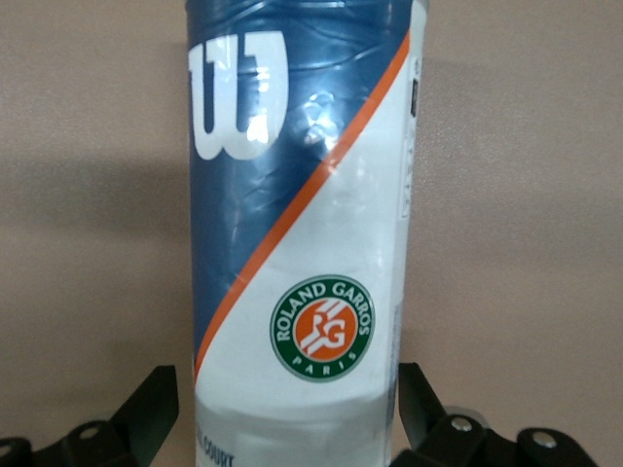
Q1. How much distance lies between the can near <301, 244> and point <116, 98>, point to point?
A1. 0.117 meters.

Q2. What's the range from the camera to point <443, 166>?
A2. 0.167 meters.

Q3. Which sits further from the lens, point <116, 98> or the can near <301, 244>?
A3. Point <116, 98>.

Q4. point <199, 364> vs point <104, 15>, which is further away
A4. Point <104, 15>.

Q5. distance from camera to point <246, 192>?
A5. 0.096 meters.

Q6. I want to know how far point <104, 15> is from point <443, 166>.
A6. 0.156 meters.

